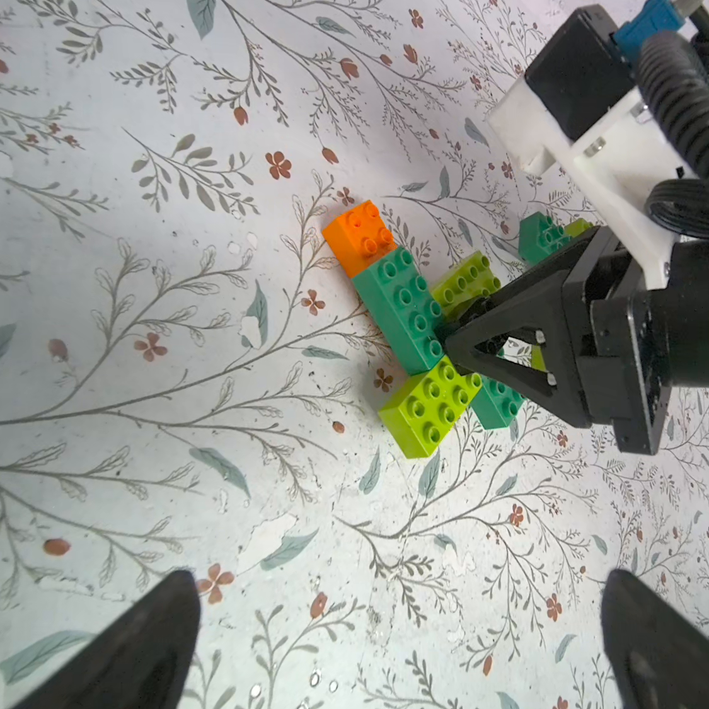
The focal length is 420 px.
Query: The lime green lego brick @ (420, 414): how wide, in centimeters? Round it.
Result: 3 centimeters
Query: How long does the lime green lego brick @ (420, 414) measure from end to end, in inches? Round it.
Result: 2 inches
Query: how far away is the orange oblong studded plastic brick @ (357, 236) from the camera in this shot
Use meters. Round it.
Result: 0.23 meters
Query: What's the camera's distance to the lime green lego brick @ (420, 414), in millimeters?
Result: 214 millimeters
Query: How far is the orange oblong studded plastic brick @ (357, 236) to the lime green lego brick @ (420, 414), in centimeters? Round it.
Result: 10 centimeters
